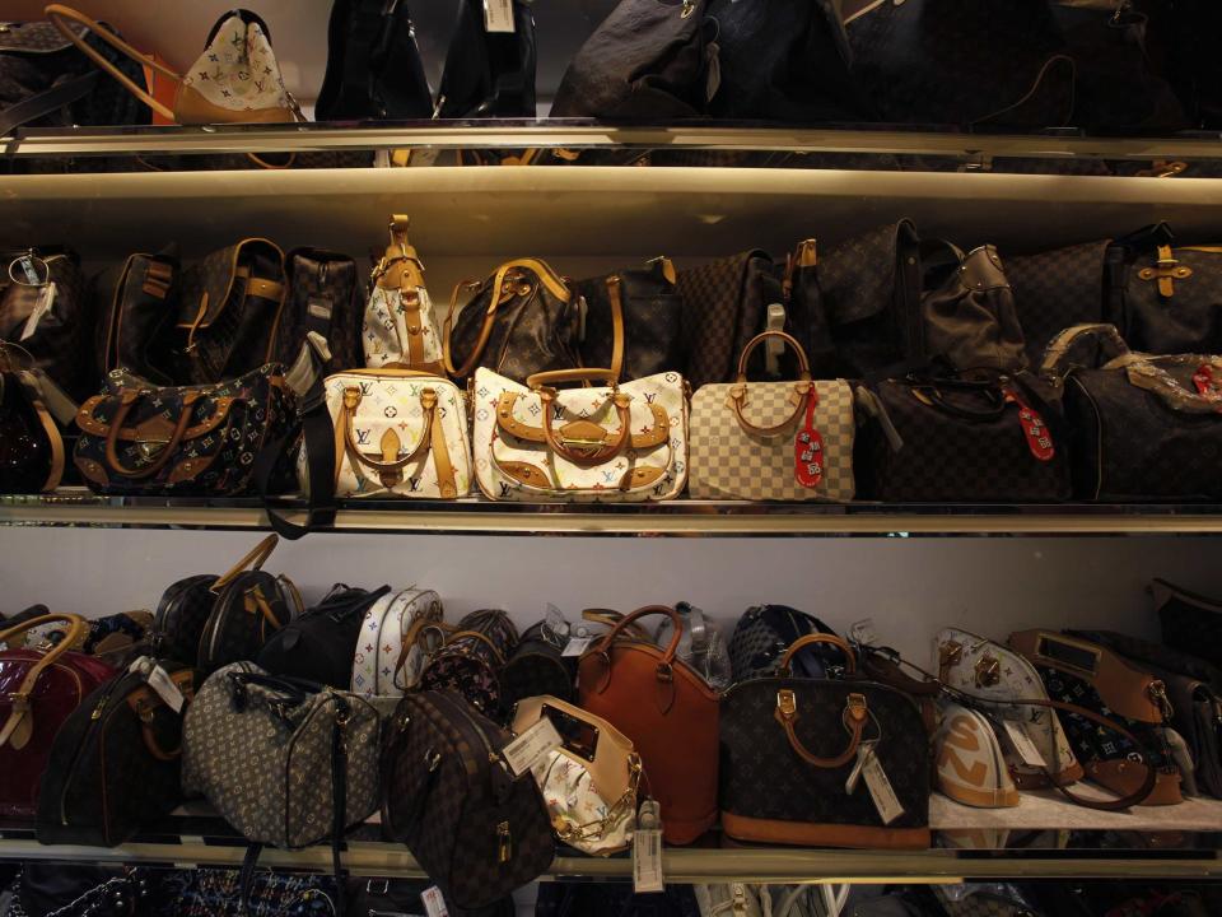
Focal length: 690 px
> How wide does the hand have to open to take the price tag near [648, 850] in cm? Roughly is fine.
4 centimetres
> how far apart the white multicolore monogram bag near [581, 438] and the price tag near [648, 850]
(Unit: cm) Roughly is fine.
68 centimetres
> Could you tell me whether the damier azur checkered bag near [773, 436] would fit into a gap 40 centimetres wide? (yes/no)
yes
